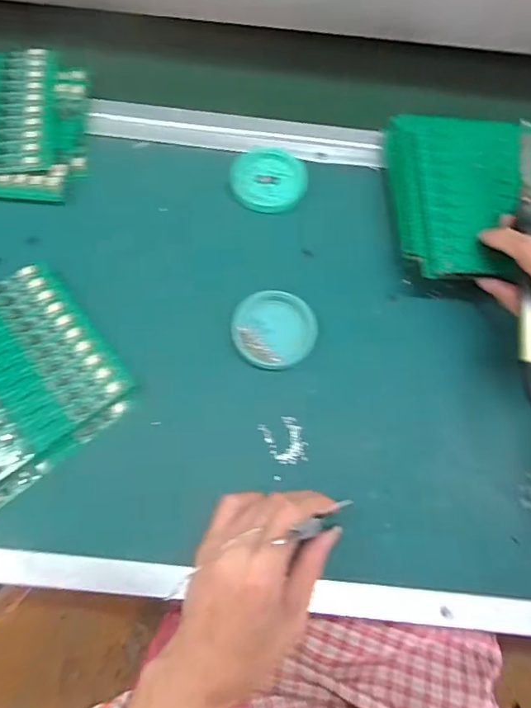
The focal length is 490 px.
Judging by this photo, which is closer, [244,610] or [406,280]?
[244,610]

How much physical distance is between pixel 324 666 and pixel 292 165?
448 mm

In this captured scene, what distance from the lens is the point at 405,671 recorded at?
46.3 centimetres

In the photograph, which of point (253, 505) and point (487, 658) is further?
point (487, 658)

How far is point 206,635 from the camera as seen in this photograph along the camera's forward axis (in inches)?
11.36

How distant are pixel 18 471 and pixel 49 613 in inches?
30.37

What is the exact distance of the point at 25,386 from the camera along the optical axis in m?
0.37

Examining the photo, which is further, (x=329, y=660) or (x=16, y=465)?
(x=329, y=660)

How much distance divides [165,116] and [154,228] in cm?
11.5

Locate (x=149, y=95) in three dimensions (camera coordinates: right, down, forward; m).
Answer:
(-0.154, -0.346, 0.637)

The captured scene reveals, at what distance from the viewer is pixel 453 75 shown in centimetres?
58.2

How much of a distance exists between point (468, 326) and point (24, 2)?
0.65 m

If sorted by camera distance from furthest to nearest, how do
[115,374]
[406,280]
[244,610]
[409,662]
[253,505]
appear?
1. [409,662]
2. [406,280]
3. [115,374]
4. [253,505]
5. [244,610]

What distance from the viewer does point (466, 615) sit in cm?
33.6

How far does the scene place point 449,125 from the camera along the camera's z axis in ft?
1.35

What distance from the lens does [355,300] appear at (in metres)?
0.42

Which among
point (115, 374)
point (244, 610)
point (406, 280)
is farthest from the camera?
point (406, 280)

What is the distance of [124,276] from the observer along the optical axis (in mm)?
482

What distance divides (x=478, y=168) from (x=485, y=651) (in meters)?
0.45

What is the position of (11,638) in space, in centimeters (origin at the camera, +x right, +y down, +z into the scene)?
(-46.3, 51.6, 92.9)

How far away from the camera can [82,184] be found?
0.46 metres

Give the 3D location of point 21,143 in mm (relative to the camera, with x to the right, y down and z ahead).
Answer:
(-216, -187, 428)

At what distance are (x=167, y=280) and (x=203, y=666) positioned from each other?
32.5cm
